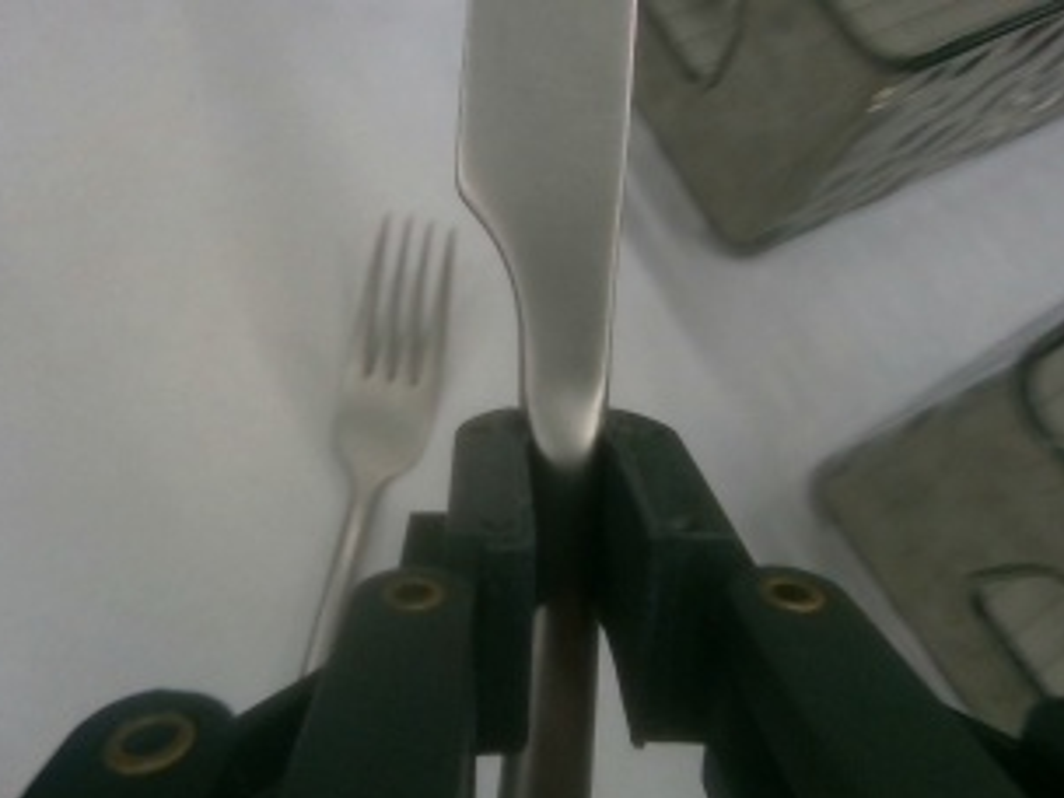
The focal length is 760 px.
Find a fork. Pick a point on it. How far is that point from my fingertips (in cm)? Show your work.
Where the fingertips would meet: at (552, 464), depth ≈ 11.2 cm
Fork: at (397, 341), depth ≈ 19.9 cm
Forward = object depth − fingertip depth = 19.9 − 11.2 = 8.7 cm
Right of the fingertips ≈ -3.4 cm
Down from the fingertips ≈ -2.7 cm
Total distance = √(forward² + right² + down²) = √(8.7² + (-3.4)² + (-2.7)²) = 9.7 cm
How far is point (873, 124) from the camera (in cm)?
16.2
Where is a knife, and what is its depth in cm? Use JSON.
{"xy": [547, 50], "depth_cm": 8.8}
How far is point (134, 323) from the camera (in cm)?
19.3
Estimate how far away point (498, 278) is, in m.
0.207
